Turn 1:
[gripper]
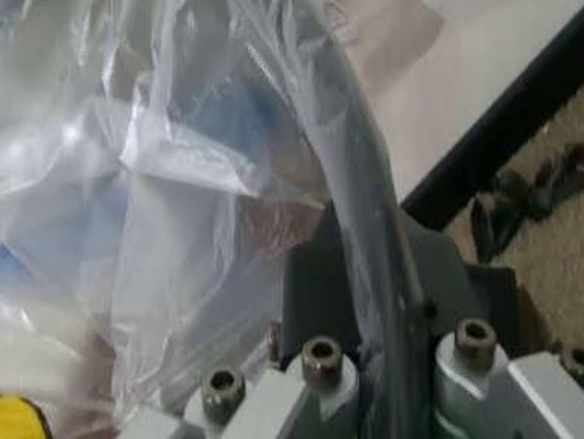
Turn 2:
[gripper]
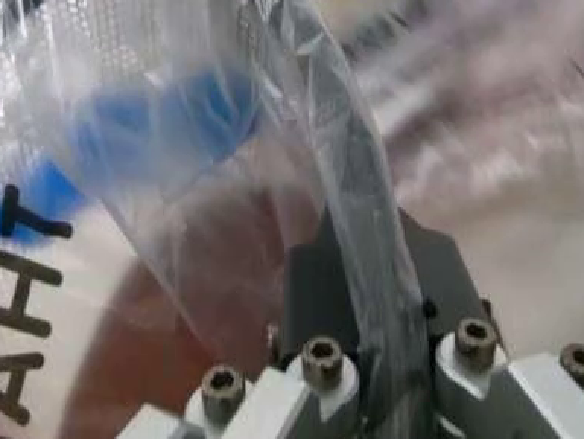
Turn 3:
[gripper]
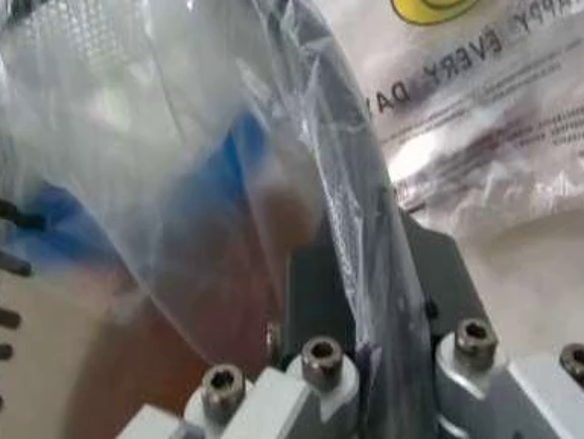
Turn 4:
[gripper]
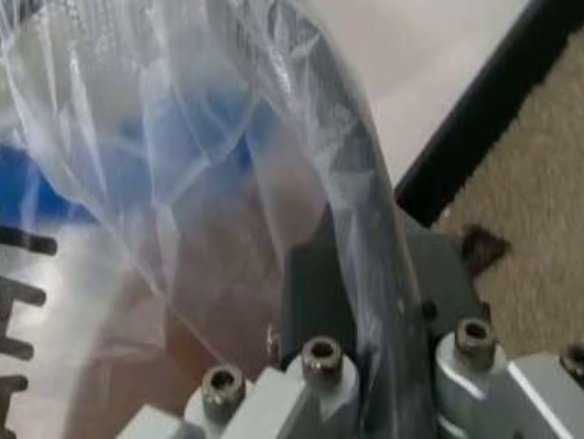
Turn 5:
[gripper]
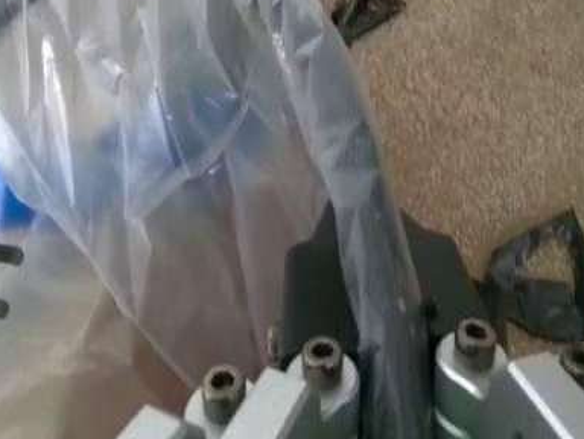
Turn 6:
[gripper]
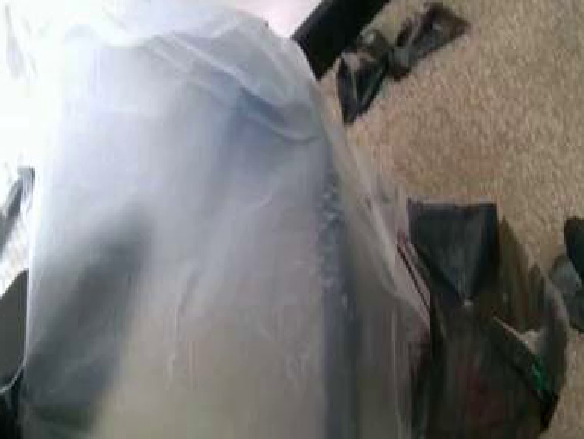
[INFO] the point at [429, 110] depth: 16.6 in
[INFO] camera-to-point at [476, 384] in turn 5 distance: 3.5 in
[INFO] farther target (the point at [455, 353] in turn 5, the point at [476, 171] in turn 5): the point at [476, 171] in turn 5
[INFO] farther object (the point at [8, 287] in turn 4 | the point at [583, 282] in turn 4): the point at [583, 282] in turn 4
